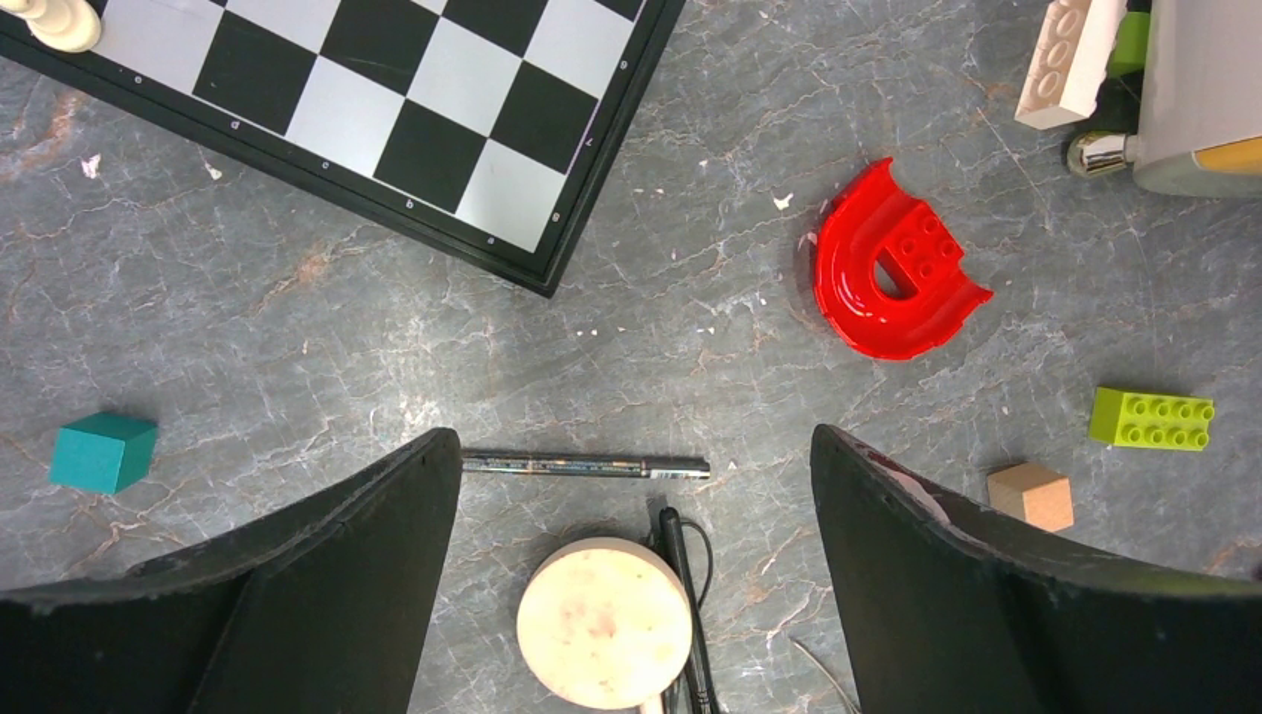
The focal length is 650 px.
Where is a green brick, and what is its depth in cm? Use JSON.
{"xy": [1137, 420], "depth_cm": 36.9}
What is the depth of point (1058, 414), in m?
0.38
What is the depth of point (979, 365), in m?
0.37
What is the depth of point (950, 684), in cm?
8.1
